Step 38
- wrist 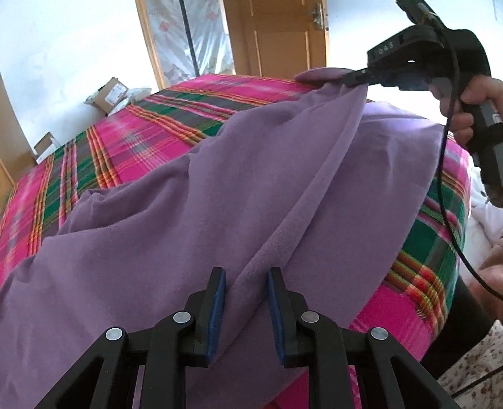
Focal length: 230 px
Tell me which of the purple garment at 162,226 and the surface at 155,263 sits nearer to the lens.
the surface at 155,263
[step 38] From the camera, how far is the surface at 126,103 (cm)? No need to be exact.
about 106 cm
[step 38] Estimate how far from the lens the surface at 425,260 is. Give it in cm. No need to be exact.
about 13 cm
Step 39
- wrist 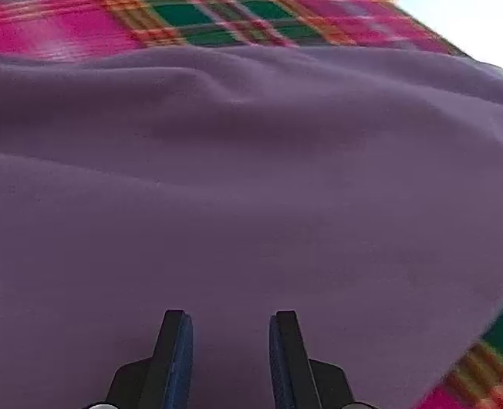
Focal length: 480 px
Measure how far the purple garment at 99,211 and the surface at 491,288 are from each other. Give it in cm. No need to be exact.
about 16 cm
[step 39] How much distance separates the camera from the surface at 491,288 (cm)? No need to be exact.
about 18 cm
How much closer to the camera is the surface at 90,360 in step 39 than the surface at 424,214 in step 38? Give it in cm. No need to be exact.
4 cm
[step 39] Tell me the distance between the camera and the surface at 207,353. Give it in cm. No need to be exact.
about 13 cm
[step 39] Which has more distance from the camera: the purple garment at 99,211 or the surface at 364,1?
the surface at 364,1
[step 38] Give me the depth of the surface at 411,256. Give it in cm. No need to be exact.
about 13 cm
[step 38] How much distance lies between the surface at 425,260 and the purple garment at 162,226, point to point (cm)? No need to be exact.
about 20 cm
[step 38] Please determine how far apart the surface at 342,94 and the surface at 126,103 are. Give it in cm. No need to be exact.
about 125 cm
